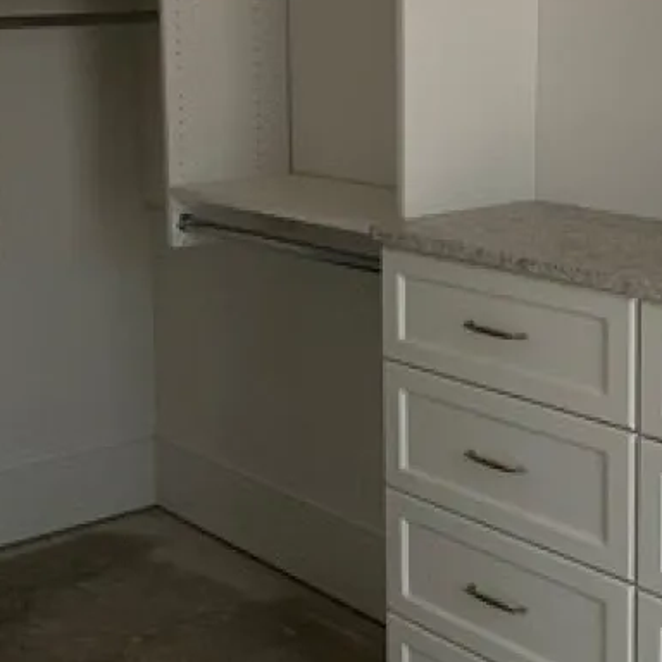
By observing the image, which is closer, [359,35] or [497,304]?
[497,304]

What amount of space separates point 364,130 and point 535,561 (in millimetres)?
1241

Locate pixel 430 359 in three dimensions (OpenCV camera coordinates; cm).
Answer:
(18, 5, 285)

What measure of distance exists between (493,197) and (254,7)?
935 mm

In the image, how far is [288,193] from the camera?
352 centimetres

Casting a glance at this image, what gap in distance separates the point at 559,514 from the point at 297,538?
1472mm

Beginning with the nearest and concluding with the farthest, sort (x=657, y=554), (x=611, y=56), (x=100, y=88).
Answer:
(x=657, y=554)
(x=611, y=56)
(x=100, y=88)

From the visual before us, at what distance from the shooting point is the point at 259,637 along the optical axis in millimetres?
3725

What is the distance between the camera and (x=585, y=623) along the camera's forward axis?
2.66 meters

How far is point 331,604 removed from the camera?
12.8 feet

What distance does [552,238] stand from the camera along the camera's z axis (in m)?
2.76

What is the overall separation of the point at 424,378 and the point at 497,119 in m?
0.57

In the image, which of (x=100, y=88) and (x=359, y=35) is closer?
(x=359, y=35)

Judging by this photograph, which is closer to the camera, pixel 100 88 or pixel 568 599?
pixel 568 599

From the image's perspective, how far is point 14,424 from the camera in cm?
431

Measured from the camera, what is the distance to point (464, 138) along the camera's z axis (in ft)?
9.96

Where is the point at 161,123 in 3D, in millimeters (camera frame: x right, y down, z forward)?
(-437, -535, 4035)

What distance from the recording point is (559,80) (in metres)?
3.09

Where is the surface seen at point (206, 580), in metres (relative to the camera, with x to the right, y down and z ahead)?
(-0.32, 0.63, 4.07)

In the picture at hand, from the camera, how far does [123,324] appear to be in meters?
4.45

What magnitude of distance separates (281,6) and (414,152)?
3.07 ft

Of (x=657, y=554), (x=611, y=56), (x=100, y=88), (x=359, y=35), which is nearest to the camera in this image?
(x=657, y=554)

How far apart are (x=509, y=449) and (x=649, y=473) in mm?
310
